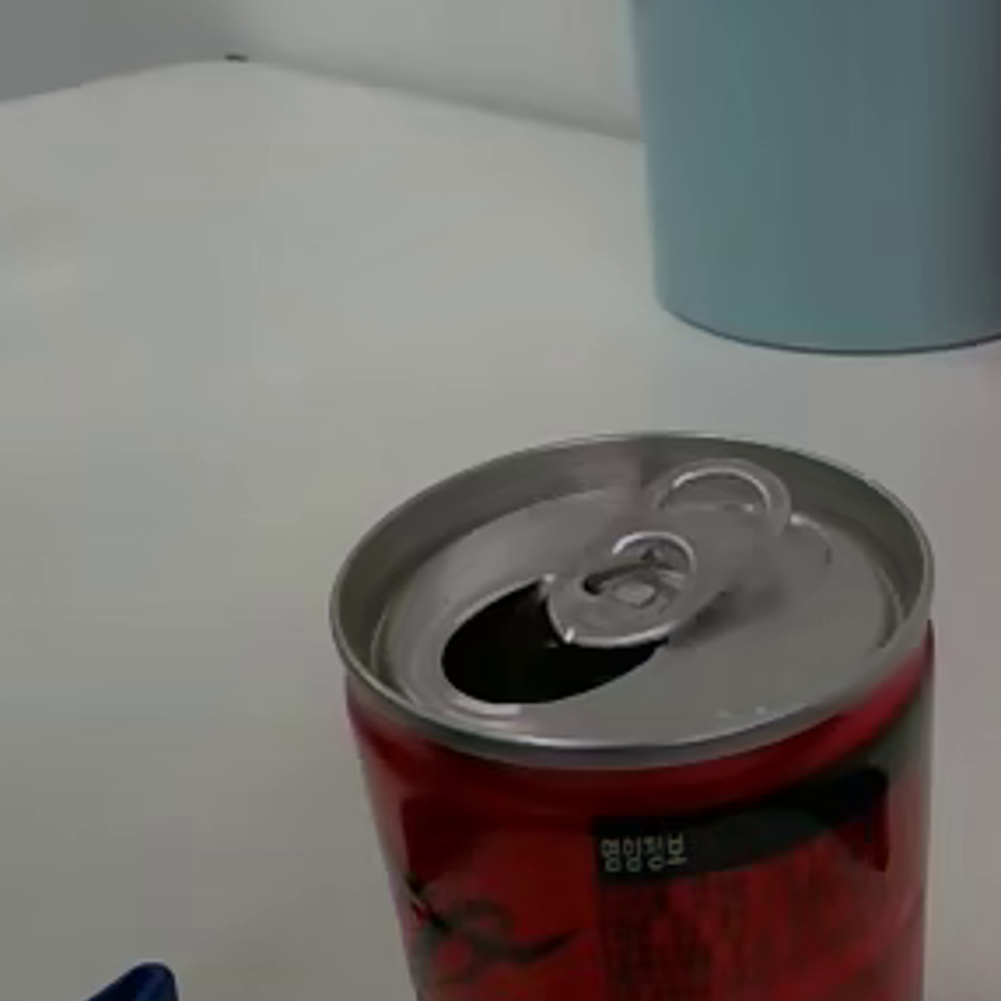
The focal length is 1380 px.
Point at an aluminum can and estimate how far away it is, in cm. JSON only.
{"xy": [645, 957], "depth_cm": 11.0}
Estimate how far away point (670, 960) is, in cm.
11.1
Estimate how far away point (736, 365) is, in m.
0.42
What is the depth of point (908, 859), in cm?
12.3
